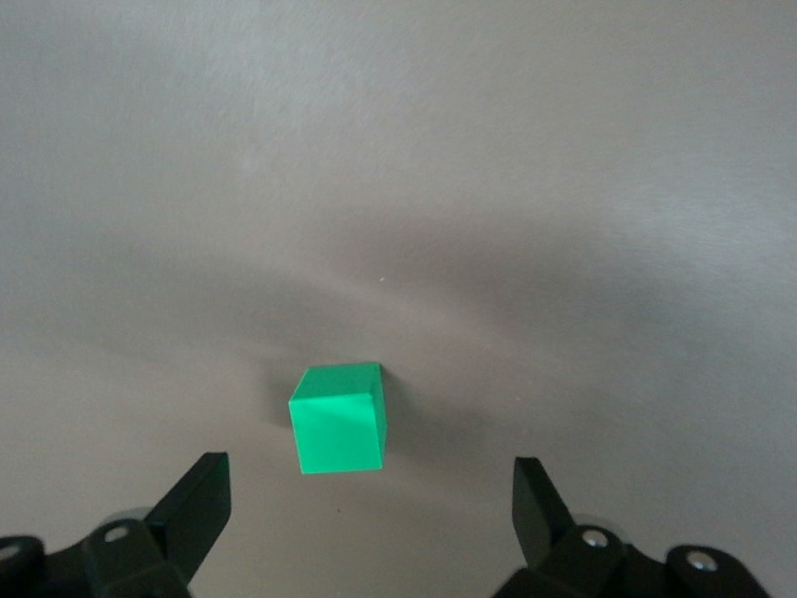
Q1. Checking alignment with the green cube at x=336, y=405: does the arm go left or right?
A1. Left

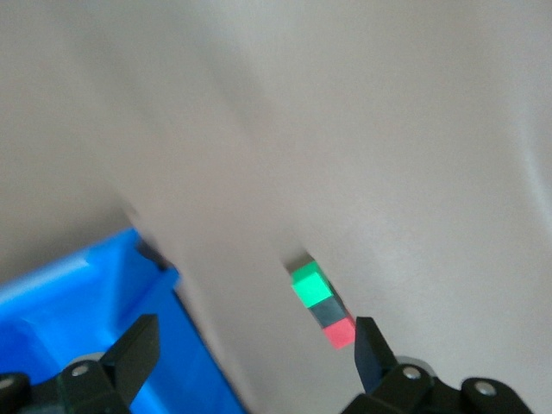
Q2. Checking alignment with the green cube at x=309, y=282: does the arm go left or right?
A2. Right

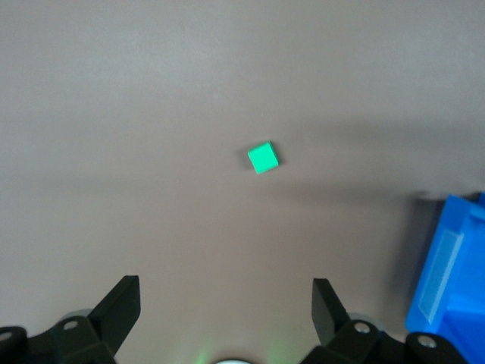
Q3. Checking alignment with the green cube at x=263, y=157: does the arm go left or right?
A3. Right

